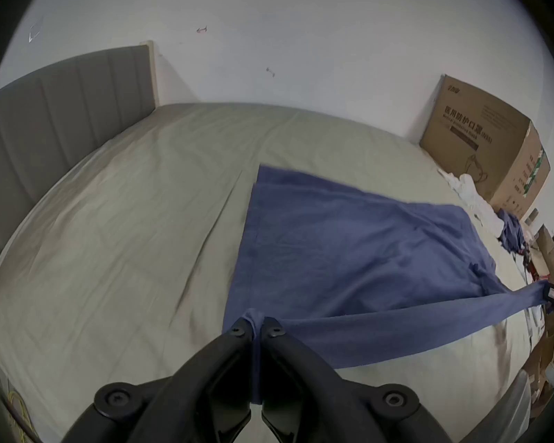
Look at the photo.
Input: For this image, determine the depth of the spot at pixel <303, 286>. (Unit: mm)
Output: 220 mm
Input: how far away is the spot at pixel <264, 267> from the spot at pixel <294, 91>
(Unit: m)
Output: 0.911 m
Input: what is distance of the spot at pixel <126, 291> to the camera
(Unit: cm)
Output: 17.7 cm
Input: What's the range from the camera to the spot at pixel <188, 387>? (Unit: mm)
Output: 43 mm
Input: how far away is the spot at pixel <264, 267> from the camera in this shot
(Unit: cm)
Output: 23.4 cm
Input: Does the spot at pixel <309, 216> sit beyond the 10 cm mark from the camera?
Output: Yes
